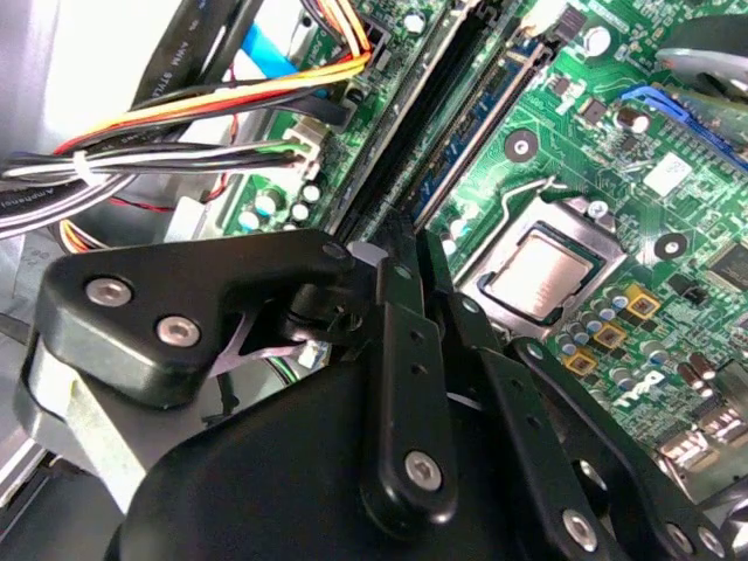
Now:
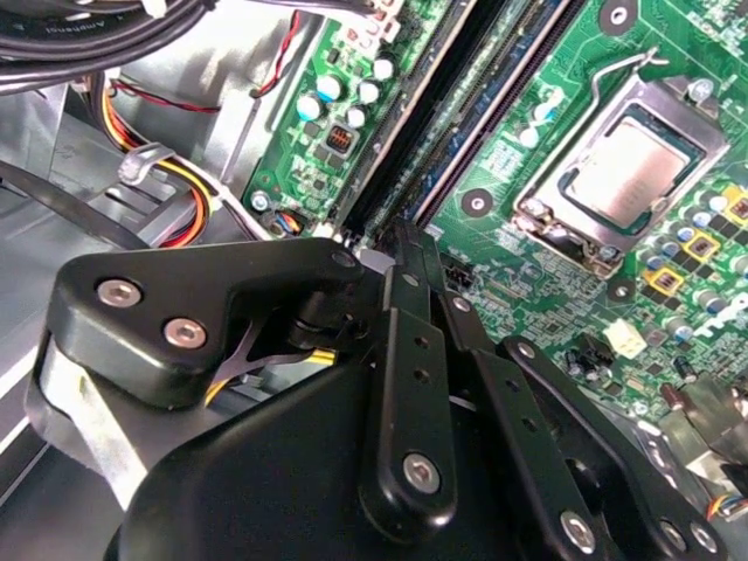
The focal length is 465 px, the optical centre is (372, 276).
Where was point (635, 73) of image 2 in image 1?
[538, 195]
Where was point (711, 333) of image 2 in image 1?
[628, 404]
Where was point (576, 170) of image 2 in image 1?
[493, 272]
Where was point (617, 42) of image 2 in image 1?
[523, 167]
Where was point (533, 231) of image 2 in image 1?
hidden
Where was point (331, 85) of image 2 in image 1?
[267, 204]
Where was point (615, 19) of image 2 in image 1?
[518, 149]
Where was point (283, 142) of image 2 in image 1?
hidden
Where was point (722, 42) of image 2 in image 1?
[614, 170]
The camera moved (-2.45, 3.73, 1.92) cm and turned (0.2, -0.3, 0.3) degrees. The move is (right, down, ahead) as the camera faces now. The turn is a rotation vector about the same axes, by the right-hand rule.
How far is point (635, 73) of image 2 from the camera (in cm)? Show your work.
In image 1: (538, 195)
Lens distortion: small
With the camera's turn undone = (538, 195) rotated by (-0.2, 0.3, -0.3) degrees = (540, 196)
Shift in y = 196 − 73 = 123 px
Pixels from centre = 196 − 276 = -80 px
Depth = (focal length × move down − pixels from centre × move ahead) / shift = (465 × 3.73 − (-80) × 1.92) / 123 = (1734.45 − (-153.6)) / 123 = 1888.05 / 123 = 15.3 cm
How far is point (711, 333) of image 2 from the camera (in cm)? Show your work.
In image 1: (628, 404)
Lens distortion: small
With the camera's turn undone = (628, 404) rotated by (-0.2, 0.3, -0.3) degrees = (632, 405)
Shift in x = 632 − 711 = -79 px
Pixels from centre = 632 − 372 = 260 px
Depth = (focal length × move right − pixels from centre × move ahead) / shift = (465 × (-2.45) − 260 × 1.92) / (-79) = (-1139.25 − 499.2) / (-79) = -1638.45 / (-79) = 20.7 cm
